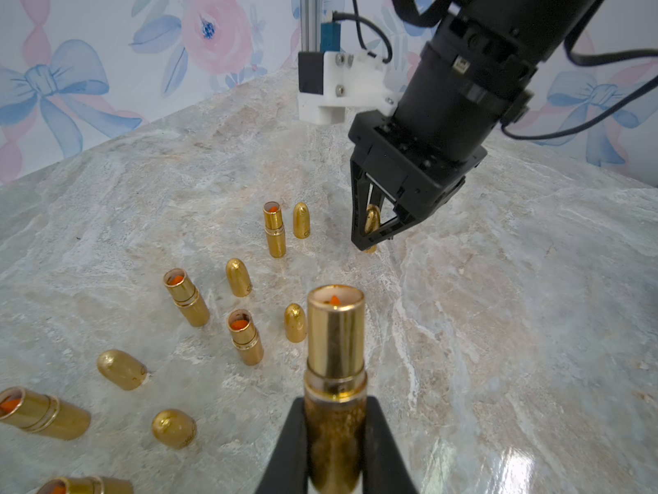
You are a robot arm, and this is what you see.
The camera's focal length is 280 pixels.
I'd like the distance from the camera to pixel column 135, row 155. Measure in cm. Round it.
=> 40 centimeters.
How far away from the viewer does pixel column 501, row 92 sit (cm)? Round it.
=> 14 centimeters.
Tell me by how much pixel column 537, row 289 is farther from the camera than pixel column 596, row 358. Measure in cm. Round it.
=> 4 centimeters.
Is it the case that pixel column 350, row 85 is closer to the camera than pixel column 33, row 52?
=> Yes.
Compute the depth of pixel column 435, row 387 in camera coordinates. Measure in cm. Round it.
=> 22 centimeters.
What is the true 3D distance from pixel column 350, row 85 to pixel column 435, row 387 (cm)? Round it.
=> 23 centimeters.
